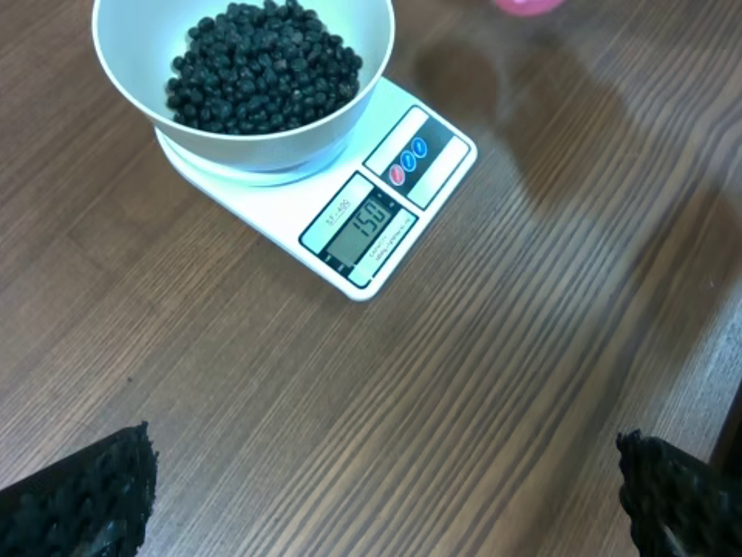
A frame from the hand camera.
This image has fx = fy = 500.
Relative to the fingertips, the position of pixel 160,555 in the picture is lower.
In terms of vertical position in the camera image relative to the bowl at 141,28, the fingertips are further down.
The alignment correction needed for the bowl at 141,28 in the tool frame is 15.8 centimetres left and 7.7 centimetres up.
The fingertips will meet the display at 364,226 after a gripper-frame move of 2.4 centimetres left, 4.5 centimetres down and 25.1 centimetres forward.
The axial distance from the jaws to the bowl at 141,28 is 27.1 centimetres.
